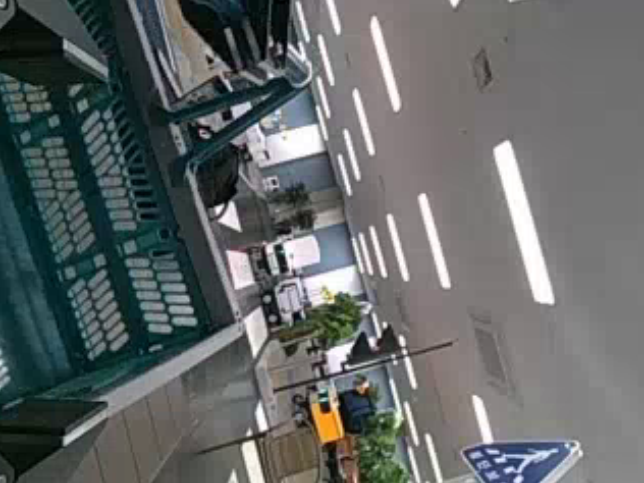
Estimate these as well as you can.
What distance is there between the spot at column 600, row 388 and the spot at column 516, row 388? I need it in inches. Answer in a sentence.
The estimated distance from the spot at column 516, row 388 to the spot at column 600, row 388 is 59.4 inches.

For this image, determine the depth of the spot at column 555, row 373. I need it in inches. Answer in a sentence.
The spot at column 555, row 373 sits 141.0 inches from the camera.

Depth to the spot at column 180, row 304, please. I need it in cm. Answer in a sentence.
The spot at column 180, row 304 lies at roughly 38.1 centimetres from the camera.

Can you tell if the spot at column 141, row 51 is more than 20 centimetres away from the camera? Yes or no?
yes

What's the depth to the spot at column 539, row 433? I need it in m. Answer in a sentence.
Seen from the camera, the spot at column 539, row 433 lies at a depth of 4.044 metres.

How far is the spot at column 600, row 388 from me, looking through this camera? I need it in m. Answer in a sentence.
Along the camera's viewing axis, the spot at column 600, row 388 is 2.977 metres out.

